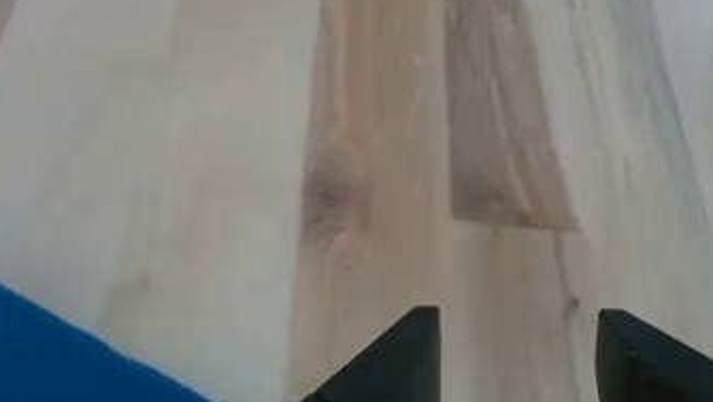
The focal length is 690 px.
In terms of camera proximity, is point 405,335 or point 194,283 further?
point 194,283

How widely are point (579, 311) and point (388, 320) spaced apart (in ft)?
0.180

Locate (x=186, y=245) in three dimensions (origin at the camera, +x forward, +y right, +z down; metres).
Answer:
(0.185, -0.043, 0.012)

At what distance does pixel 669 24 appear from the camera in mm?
262

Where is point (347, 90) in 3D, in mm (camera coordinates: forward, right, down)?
(220, -2, -34)

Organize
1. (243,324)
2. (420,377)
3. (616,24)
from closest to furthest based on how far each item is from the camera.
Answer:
(420,377) < (243,324) < (616,24)

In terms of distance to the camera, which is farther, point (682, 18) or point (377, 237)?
point (682, 18)

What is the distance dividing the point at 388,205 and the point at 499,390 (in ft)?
0.197

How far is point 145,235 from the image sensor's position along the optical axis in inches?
7.30

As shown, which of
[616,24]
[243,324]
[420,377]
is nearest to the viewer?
[420,377]

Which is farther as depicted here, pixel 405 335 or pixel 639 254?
pixel 639 254

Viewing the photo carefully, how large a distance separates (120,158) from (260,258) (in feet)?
0.154

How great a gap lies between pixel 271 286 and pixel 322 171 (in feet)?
0.126

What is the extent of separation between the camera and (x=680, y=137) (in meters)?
0.230

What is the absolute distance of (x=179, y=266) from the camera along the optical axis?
0.182m

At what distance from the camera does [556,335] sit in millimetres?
184

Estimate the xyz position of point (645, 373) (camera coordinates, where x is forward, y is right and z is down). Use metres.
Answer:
(0.080, 0.035, 0.021)

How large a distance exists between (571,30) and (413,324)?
185 millimetres

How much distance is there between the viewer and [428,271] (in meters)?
0.190

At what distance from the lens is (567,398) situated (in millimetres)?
176

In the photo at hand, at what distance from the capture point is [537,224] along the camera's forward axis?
20.3 cm

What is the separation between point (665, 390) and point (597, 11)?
0.703 feet

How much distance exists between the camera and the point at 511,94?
0.752ft
